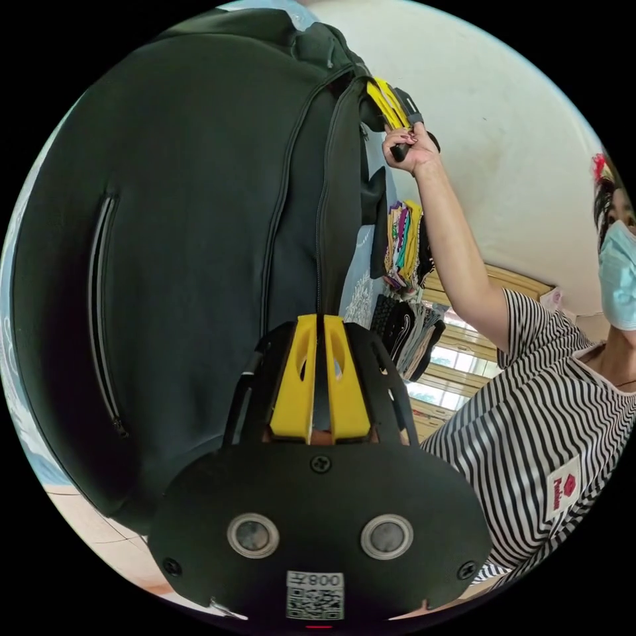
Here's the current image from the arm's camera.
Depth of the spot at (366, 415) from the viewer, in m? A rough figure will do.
0.07
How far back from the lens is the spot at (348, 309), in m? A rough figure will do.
0.61
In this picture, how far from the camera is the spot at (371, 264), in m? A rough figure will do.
0.70
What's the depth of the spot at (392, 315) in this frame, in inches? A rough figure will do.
38
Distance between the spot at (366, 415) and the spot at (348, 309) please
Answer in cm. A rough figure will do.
56
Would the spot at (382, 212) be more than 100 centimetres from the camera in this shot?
No
